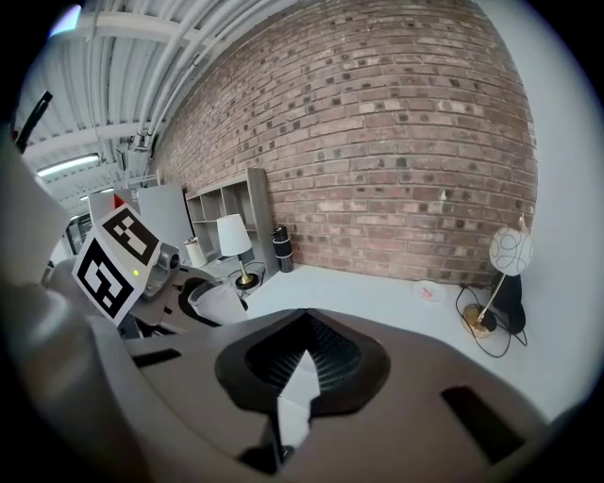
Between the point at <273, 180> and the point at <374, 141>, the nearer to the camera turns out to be the point at <374, 141>.
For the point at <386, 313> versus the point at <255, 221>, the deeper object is the point at <255, 221>.
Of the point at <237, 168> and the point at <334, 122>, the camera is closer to the point at <334, 122>.
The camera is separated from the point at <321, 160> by 581 mm.
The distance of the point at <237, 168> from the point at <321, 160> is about 585 mm.
